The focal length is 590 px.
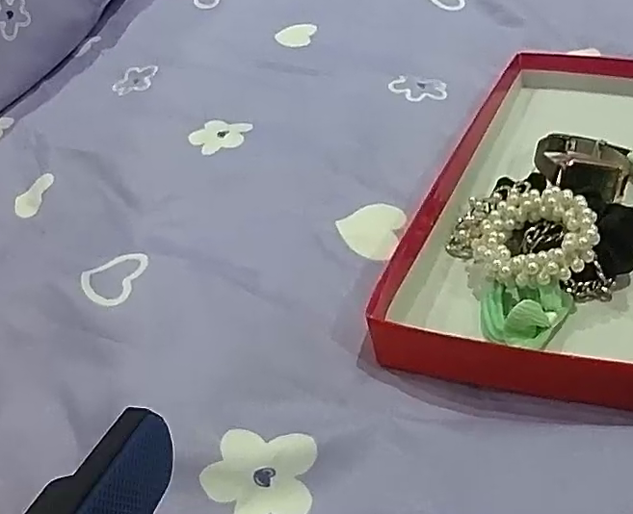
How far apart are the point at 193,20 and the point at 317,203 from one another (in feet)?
1.057

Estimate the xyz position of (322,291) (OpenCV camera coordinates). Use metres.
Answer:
(0.002, 0.016, 0.275)

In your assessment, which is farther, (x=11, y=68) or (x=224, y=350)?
(x=11, y=68)

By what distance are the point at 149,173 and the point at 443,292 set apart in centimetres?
21.1

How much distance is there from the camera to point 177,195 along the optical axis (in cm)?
35.4

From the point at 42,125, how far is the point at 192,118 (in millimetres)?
145

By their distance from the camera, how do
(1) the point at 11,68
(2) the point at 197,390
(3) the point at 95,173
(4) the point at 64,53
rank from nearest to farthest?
(2) the point at 197,390
(3) the point at 95,173
(1) the point at 11,68
(4) the point at 64,53

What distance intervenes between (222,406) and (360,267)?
9.7cm

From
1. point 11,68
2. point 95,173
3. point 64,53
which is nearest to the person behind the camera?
point 95,173

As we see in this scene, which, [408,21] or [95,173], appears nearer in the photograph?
[95,173]

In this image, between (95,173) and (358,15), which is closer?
(95,173)

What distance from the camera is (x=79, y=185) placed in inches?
14.91

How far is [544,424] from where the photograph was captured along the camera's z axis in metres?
0.197

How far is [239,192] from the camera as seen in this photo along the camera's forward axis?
1.130ft

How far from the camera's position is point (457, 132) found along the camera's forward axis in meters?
0.363

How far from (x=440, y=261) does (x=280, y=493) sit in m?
0.137

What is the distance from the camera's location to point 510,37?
1.475 feet

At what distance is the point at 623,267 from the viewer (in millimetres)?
243

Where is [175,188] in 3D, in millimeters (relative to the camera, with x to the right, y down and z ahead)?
(-88, -42, 360)

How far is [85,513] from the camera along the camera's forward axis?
8.2 cm

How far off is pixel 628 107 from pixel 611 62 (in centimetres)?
3.9

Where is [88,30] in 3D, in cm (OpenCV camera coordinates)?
(-25.1, -23.5, 57.0)

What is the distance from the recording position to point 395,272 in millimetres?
253
